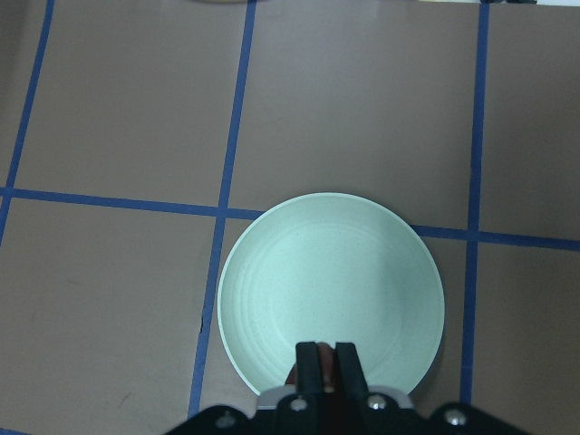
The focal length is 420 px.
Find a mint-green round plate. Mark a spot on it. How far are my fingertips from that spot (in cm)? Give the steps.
Where the fingertips would meet: at (324, 369), depth: about 16.0 cm
Mint-green round plate: at (329, 267), depth: about 39.6 cm
Forward = object depth - fingertip depth = 39.6 - 16.0 = 23.6 cm
Right of the fingertips: about 2.2 cm
Down from the fingertips: about -1.0 cm
Total distance = sqrt(forward^2 + right^2 + down^2) = sqrt(23.6^2 + 2.2^2 + (-1.0)^2) = 23.7 cm
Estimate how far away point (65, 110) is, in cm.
46.0
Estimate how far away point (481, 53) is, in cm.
41.6
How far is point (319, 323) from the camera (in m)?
0.39
